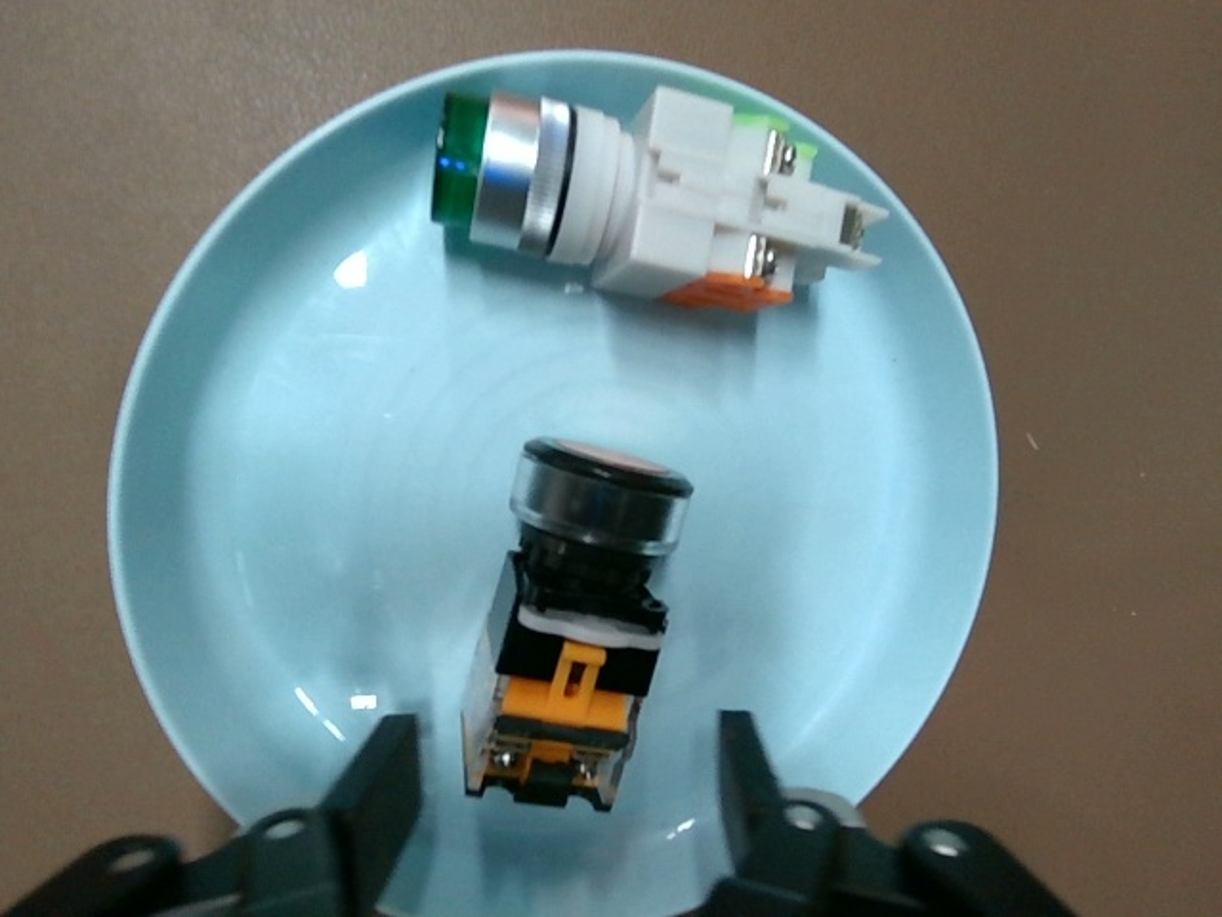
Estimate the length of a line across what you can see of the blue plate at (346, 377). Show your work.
Physical size ≈ 18.2 cm
Opposite edges: (111, 483), (995, 483)
Size in pixels = 995 - 111 = 884 px
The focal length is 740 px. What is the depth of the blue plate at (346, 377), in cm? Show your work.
Depth = focal length · physical size / size in pixels = 740 · 18.2 / 884 = 15.2 cm
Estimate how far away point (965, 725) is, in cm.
20.5
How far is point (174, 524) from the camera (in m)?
0.14
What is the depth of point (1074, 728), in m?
0.21
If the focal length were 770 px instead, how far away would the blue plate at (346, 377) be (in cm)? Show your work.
Depth = focal length · physical size / size in pixels = 770 · 18.2 / 884 = 15.9 cm
